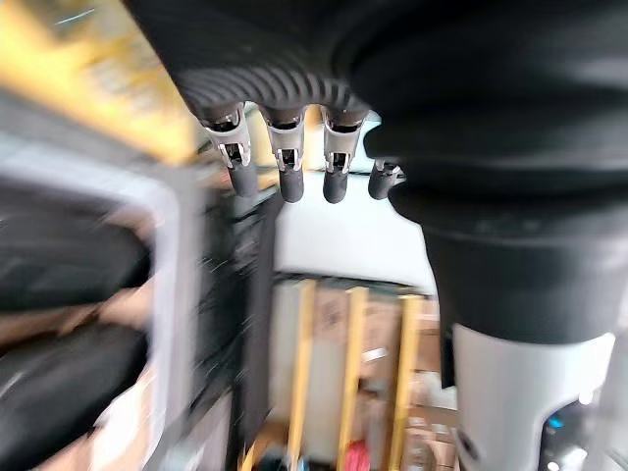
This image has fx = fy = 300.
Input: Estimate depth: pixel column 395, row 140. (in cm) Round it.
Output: About 6 centimeters
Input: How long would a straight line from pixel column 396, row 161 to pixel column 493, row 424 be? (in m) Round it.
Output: About 0.06 meters
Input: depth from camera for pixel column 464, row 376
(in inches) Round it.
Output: About 3 inches
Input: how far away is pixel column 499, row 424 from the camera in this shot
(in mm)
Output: About 64 millimeters
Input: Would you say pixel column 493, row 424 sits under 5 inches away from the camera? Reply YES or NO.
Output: YES
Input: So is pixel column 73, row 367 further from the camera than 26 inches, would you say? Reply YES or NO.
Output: NO
